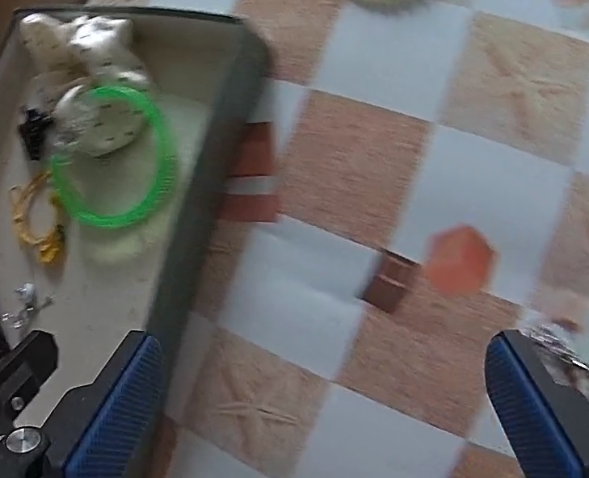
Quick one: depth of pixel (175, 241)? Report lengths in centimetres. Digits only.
22.5
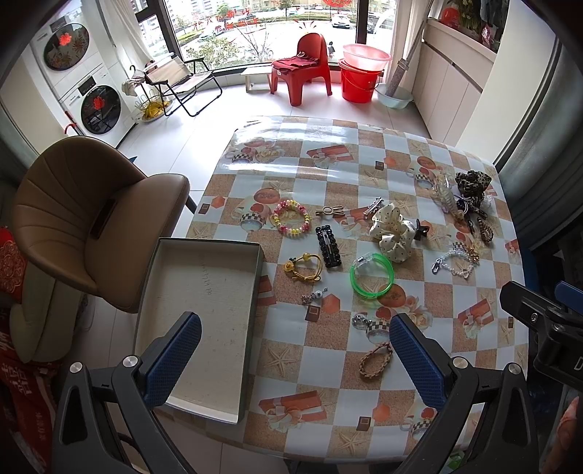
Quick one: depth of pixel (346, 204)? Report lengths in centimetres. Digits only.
43.0
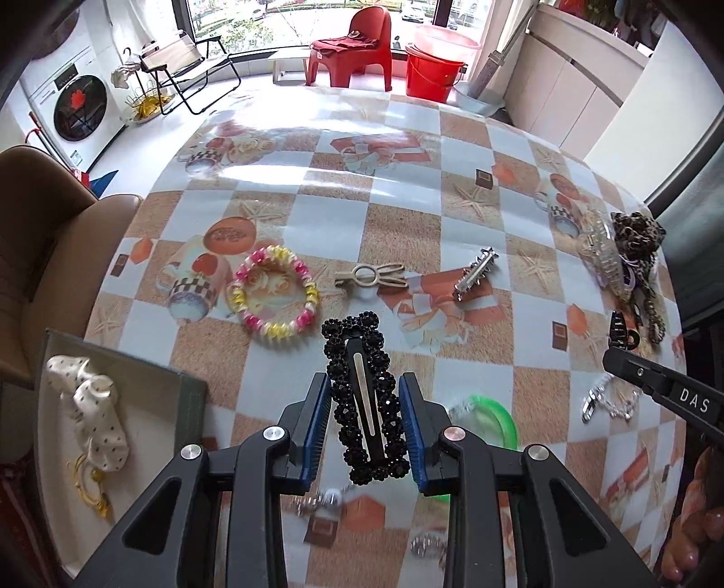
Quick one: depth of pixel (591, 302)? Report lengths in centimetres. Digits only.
22.3
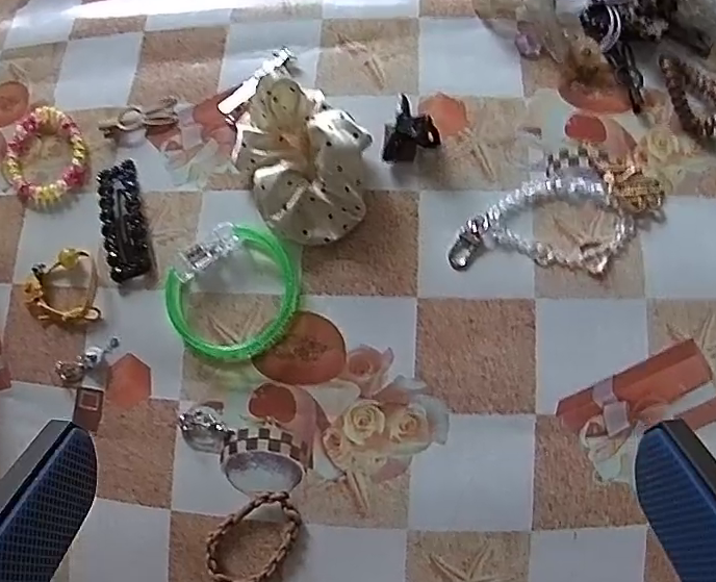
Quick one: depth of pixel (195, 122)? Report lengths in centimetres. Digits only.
40.2
